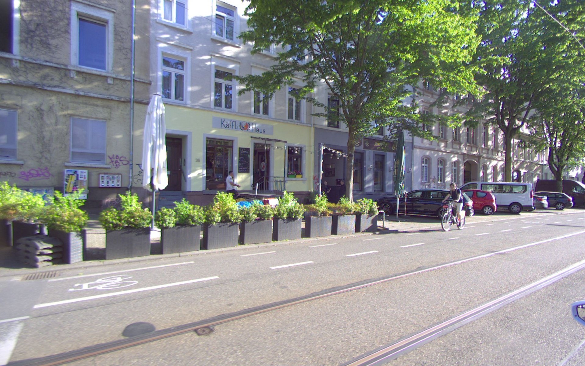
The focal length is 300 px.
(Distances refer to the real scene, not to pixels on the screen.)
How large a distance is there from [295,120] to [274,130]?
5.57 ft

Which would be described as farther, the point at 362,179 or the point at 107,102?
the point at 362,179

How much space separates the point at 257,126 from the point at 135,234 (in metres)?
10.0

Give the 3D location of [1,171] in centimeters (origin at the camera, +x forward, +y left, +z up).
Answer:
(997, 973, 43)

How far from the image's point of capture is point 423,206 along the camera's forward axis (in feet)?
49.8

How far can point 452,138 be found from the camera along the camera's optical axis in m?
26.5

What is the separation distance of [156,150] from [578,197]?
3695 centimetres

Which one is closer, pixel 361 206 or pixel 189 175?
pixel 361 206

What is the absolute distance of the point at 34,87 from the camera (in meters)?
10.4

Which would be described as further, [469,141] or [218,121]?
[469,141]

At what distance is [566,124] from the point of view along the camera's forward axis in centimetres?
2438

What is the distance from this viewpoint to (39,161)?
10509 mm

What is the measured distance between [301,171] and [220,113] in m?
5.47

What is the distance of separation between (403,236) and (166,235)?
6.66 metres

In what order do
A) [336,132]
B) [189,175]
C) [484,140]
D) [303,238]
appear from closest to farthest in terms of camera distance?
1. [303,238]
2. [189,175]
3. [336,132]
4. [484,140]

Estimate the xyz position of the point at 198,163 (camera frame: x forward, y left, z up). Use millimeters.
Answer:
(13758, 4397, 974)

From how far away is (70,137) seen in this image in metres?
11.1

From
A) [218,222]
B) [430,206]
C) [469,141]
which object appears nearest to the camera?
[218,222]

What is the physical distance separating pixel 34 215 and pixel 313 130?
44.3ft

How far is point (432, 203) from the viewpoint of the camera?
1502cm

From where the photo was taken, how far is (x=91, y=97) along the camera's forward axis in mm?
11308

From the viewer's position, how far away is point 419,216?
1495cm

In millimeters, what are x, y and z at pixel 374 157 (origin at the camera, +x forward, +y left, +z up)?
(20828, -5562, 1857)
